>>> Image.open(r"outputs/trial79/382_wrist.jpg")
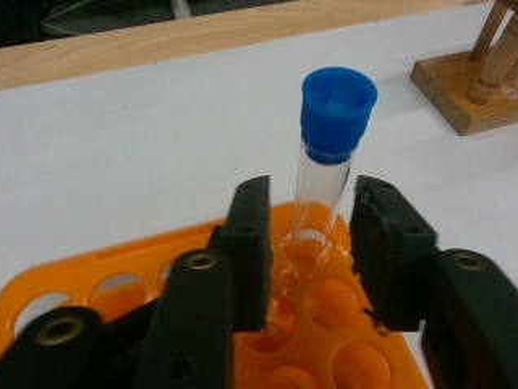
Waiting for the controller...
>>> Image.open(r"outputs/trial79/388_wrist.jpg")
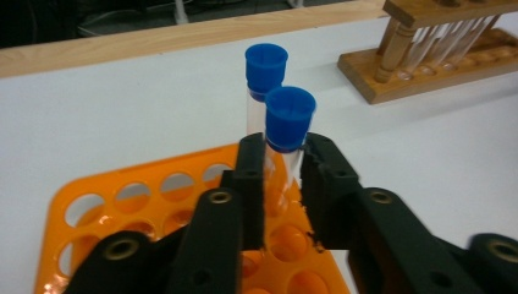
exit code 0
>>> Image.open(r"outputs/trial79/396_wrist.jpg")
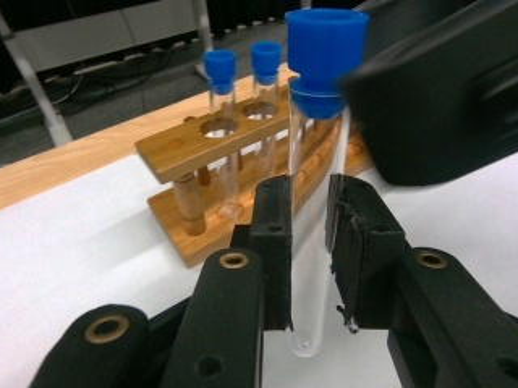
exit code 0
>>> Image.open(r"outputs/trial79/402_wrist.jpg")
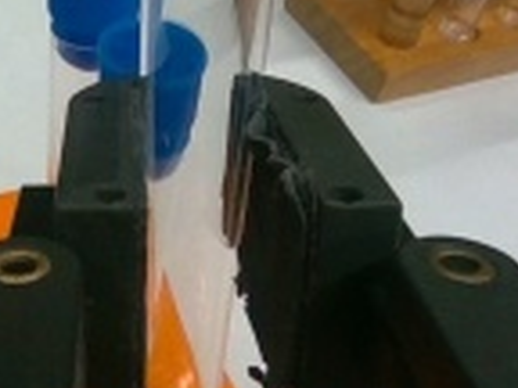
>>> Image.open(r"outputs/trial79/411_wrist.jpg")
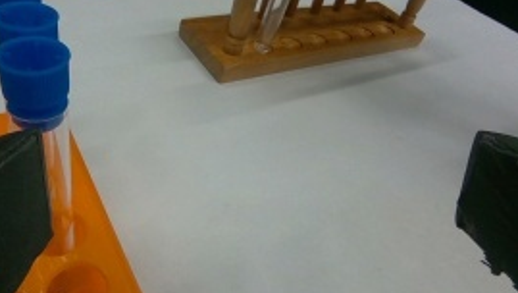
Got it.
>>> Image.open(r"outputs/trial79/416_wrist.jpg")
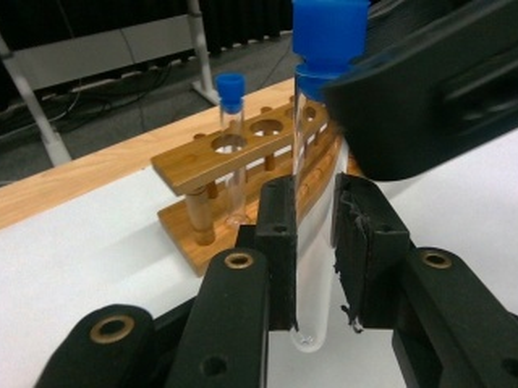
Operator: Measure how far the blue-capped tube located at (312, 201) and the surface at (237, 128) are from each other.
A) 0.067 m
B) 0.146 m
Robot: B)
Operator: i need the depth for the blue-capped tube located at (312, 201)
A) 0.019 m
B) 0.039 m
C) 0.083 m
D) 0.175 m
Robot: C)
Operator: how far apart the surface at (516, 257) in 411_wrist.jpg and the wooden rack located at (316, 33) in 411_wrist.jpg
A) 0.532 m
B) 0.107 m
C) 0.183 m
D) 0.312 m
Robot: D)
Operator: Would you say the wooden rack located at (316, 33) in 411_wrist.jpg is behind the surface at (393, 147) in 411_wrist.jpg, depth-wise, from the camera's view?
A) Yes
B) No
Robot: A)
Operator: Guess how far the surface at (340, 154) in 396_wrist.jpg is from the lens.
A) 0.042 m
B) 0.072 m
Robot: B)
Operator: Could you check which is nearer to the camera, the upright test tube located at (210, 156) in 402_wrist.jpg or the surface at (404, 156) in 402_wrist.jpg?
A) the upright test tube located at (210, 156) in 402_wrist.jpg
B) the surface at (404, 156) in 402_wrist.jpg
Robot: A)
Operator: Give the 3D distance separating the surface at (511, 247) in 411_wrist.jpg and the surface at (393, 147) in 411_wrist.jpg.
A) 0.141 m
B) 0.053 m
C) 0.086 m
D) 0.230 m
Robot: D)
